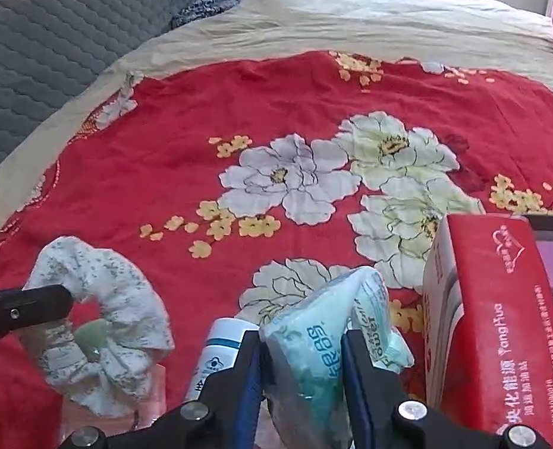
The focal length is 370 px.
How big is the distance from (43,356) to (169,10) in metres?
1.397

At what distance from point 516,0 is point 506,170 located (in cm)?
283.2

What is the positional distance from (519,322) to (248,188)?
0.312 metres

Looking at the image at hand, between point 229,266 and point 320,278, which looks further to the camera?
point 229,266

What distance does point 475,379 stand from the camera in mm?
148

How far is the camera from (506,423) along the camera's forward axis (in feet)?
0.415

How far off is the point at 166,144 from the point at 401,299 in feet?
1.271

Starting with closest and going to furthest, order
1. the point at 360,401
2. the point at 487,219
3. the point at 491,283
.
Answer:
1. the point at 360,401
2. the point at 491,283
3. the point at 487,219

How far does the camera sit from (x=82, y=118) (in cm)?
63.9

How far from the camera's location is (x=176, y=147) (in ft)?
1.617

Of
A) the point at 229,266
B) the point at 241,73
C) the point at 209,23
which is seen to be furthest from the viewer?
the point at 209,23

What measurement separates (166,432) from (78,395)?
0.446ft

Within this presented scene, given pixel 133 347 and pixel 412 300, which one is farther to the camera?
pixel 412 300

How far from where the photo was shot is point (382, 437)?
68mm

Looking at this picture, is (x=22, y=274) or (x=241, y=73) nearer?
(x=22, y=274)

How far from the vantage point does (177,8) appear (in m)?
1.235

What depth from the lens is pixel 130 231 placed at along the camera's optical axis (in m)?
0.375

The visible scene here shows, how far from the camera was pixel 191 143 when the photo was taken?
493mm

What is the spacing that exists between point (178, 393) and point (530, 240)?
10.55 inches

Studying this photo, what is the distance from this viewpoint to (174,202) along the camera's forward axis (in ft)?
1.339

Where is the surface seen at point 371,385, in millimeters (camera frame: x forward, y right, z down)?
(85, 24, 41)

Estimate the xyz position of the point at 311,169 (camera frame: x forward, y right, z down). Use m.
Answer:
(0.420, 0.041, -0.064)

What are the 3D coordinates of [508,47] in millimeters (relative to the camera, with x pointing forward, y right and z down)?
(747, 605, -488)
